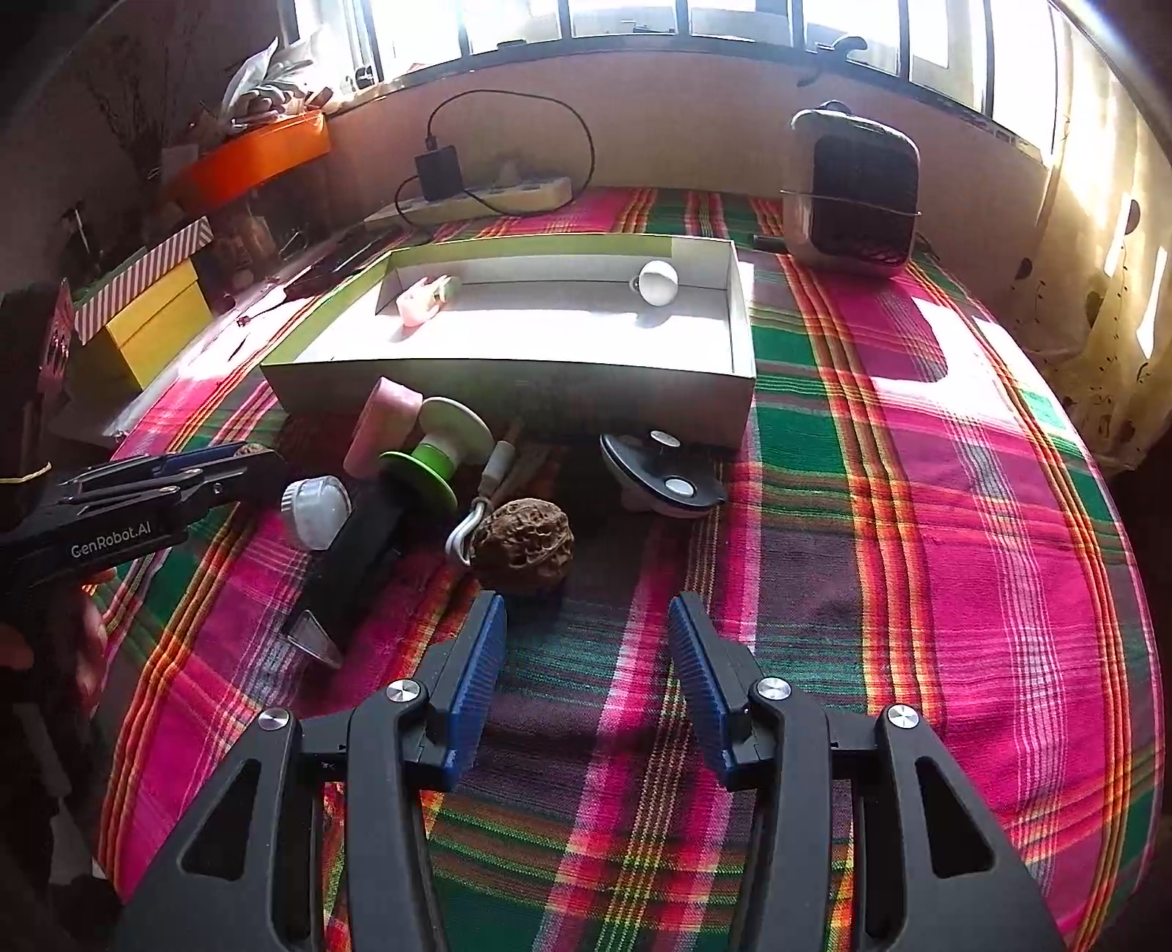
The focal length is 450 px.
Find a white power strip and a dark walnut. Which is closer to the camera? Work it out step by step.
White power strip: pixel (543, 193), depth ≈ 40.6 cm
Dark walnut: pixel (522, 550), depth ≈ 12.5 cm
Compare the depths: 12.5 < 40.6
Closer to the camera: dark walnut
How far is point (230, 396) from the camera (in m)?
0.252
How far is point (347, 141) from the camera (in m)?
0.457
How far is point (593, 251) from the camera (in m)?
0.258
